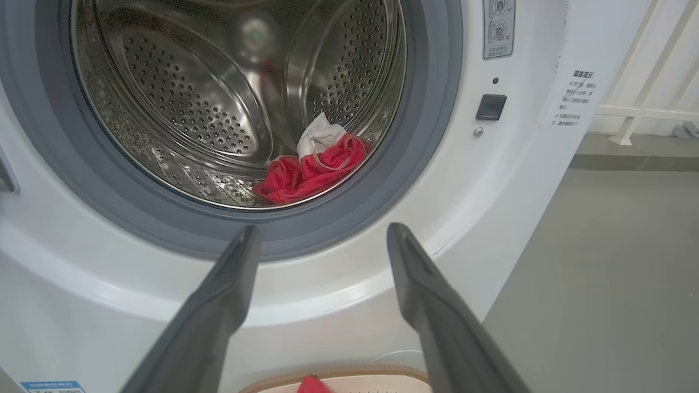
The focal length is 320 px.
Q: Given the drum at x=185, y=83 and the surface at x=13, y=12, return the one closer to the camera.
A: Between the surface at x=13, y=12 and the drum at x=185, y=83, the nearer to the camera turns out to be the surface at x=13, y=12.
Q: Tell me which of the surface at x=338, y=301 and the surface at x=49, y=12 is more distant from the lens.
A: Of the surface at x=338, y=301 and the surface at x=49, y=12, the more remote from the camera is the surface at x=338, y=301.
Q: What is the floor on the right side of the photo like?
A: Plain, smooth and grey
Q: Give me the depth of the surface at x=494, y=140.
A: The range from the camera to the surface at x=494, y=140 is 30.3 cm.
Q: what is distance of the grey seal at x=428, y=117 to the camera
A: Along the camera's viewing axis, the grey seal at x=428, y=117 is 27.7 cm out.
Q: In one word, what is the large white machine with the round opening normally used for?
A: Washing
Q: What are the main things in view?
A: Front-loading washing machine, red and white cloth, gripper fingers, part of a basket, white railing
